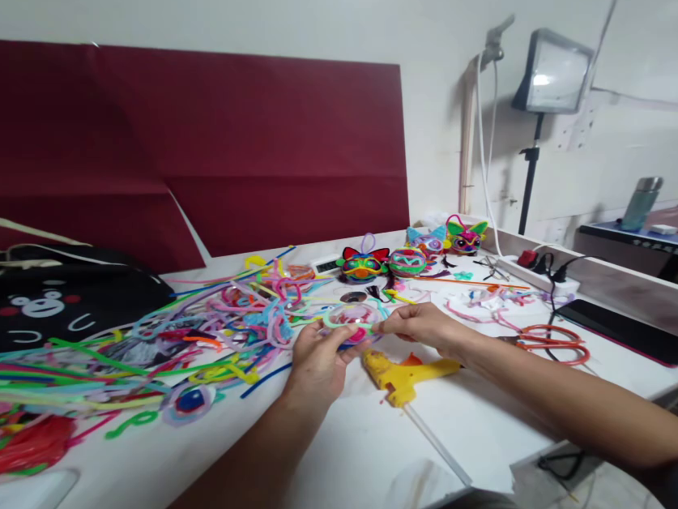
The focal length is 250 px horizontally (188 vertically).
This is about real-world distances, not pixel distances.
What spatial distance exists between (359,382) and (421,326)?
150mm

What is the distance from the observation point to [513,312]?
36.8 centimetres

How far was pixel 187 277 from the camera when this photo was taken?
0.68m

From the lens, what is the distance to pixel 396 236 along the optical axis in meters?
0.68

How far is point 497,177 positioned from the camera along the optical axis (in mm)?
682

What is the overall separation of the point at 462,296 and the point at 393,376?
0.816ft

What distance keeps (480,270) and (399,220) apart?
30.9cm

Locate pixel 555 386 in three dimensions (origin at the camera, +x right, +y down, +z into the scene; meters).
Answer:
(0.188, 0.155, 0.175)

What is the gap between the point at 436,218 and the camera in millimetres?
688

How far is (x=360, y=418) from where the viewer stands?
0.27 m

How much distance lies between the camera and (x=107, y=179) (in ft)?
2.02

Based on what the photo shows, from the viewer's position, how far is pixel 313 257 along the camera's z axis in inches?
26.71

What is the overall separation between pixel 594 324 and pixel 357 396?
17.59 inches

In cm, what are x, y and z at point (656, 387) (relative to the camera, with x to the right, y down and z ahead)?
(36.3, 20.6, 19.8)

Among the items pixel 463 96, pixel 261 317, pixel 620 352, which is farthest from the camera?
pixel 463 96

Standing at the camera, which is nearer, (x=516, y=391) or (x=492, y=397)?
(x=516, y=391)

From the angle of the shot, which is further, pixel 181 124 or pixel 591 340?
pixel 181 124

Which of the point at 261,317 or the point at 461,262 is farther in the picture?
the point at 461,262

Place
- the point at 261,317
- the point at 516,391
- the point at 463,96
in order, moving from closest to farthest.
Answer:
1. the point at 516,391
2. the point at 261,317
3. the point at 463,96

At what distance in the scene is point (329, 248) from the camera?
69.3 centimetres

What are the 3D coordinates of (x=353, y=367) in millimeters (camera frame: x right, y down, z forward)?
(22, 213, 356)

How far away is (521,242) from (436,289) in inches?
11.22

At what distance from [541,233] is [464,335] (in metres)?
0.87
